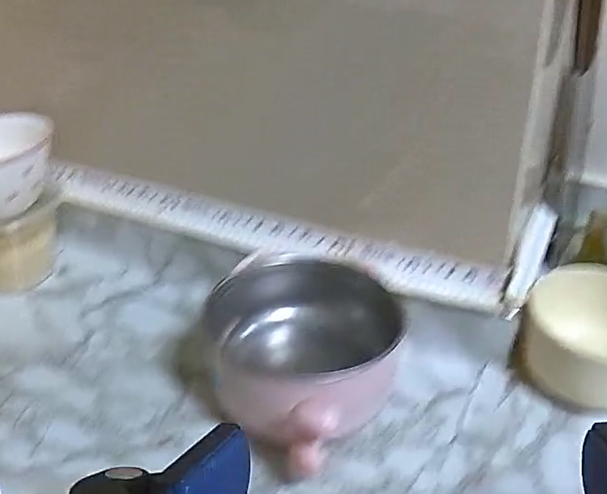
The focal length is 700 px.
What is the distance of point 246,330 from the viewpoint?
459 mm

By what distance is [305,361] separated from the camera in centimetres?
46.0

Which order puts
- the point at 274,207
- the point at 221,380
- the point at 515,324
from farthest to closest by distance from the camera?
1. the point at 274,207
2. the point at 515,324
3. the point at 221,380

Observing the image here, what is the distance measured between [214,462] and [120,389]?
1.197 ft

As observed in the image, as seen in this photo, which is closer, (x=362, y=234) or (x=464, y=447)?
(x=464, y=447)

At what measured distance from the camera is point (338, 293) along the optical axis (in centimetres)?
47.0

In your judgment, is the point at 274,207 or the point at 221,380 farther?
the point at 274,207

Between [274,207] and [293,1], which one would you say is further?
[274,207]

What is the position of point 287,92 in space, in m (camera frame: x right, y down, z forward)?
(-0.012, -0.104, 0.470)

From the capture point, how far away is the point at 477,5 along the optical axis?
15.14 inches

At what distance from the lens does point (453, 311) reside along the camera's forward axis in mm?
474

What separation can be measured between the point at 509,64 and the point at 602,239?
0.222 metres

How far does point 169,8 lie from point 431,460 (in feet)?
1.164

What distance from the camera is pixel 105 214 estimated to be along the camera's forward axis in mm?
582

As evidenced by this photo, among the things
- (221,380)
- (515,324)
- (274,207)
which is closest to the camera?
(221,380)

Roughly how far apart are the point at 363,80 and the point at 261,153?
0.101 meters

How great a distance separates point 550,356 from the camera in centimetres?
43.3

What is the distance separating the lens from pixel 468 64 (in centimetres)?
40.5

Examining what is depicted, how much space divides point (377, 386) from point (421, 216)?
129mm

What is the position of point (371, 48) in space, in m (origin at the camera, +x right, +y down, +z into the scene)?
(0.041, -0.124, 0.427)

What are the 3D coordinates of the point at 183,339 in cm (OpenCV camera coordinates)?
(-9.0, 6.7, 51.5)

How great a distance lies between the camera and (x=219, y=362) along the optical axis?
0.398m

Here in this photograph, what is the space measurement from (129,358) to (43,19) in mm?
286
